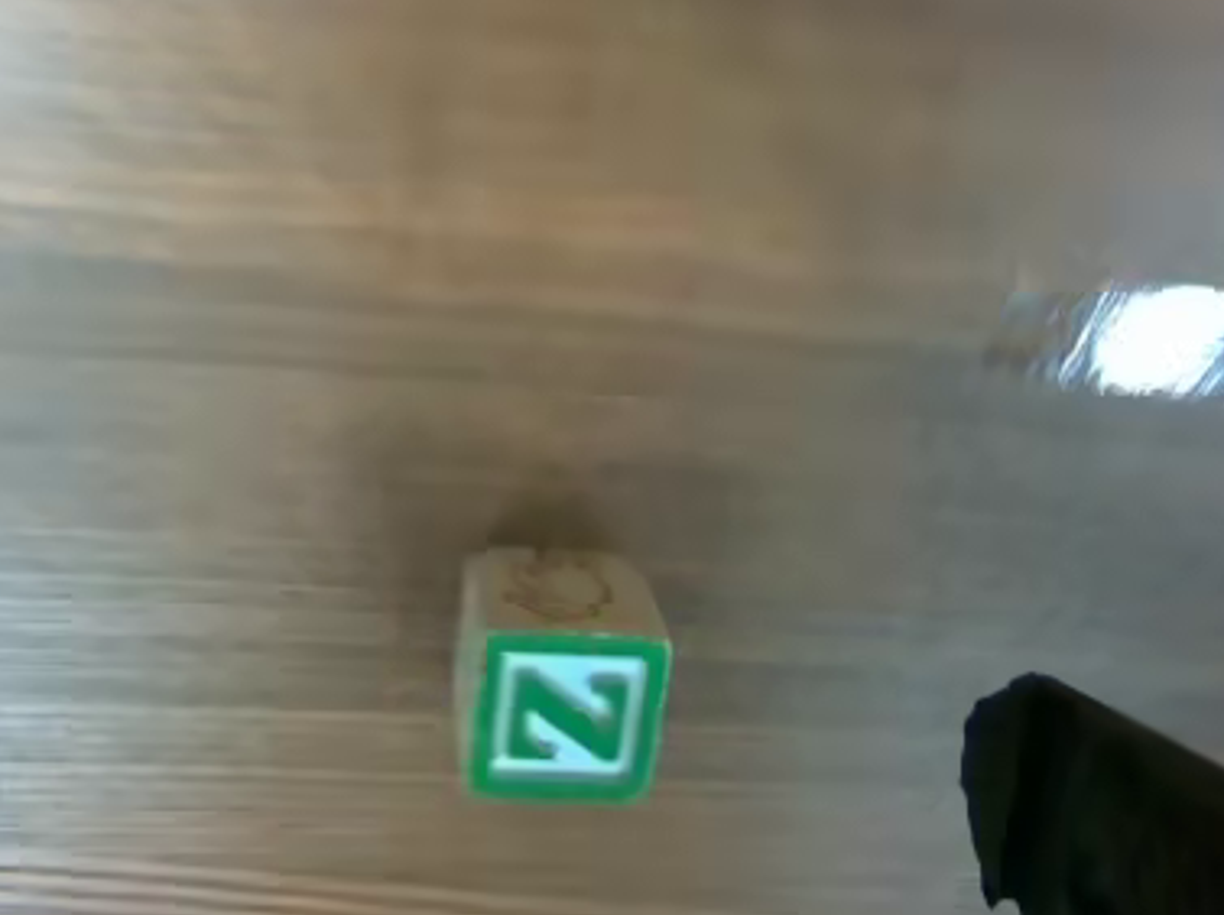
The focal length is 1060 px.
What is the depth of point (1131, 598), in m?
0.199
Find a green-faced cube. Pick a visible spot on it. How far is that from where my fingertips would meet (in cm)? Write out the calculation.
Where the fingertips would meet: pixel (479, 732), depth ~ 9.5 cm
Green-faced cube: pixel (563, 634), depth ~ 16.1 cm
Forward = object depth - fingertip depth = 16.1 - 9.5 = 6.6 cm
Right of the fingertips ~ 1.2 cm
Down from the fingertips ~ 0.8 cm
Distance = sqrt(forward**2 + right**2 + down**2) = sqrt(6.6**2 + 1.2**2 + 0.8**2) = 6.8 cm
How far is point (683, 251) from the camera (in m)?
0.176
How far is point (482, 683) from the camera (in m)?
0.161
